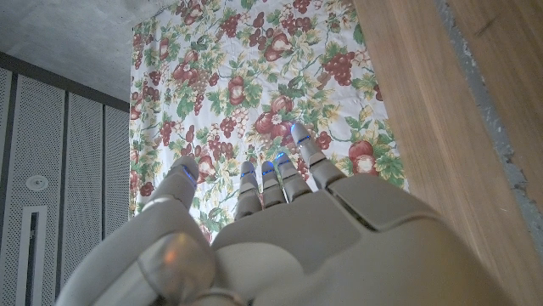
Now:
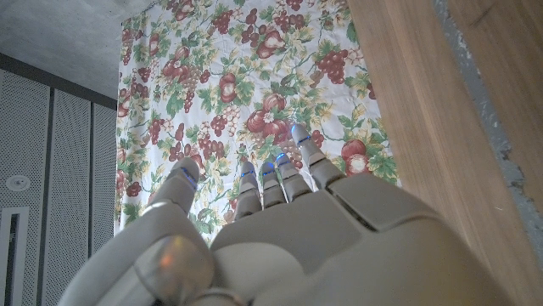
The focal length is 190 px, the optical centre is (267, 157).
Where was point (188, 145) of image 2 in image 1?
[198, 147]
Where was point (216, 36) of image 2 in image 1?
[225, 40]
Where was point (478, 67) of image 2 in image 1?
[482, 75]
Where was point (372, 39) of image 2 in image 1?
[379, 42]
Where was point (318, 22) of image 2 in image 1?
[325, 25]
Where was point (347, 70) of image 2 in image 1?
[354, 72]
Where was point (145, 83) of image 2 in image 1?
[156, 87]
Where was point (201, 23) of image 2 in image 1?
[209, 27]
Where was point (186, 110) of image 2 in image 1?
[196, 113]
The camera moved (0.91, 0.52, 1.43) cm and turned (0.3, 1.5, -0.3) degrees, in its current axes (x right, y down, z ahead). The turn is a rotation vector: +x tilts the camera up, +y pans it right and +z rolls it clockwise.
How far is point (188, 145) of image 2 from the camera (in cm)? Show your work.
Match in image 1: (198, 147)
Lens distortion: small
Corrected for the turn = (198, 147) rotated by (-0.3, -1.5, 0.3) degrees = (192, 148)
Shift in x = 192 - 188 = 4 px, too small to triangulate
Depth: about 59.7 cm
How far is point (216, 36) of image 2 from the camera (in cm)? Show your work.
Match in image 1: (225, 40)
Lens distortion: small, but non-square pixels can throw off triangulation
Depth: about 65.2 cm
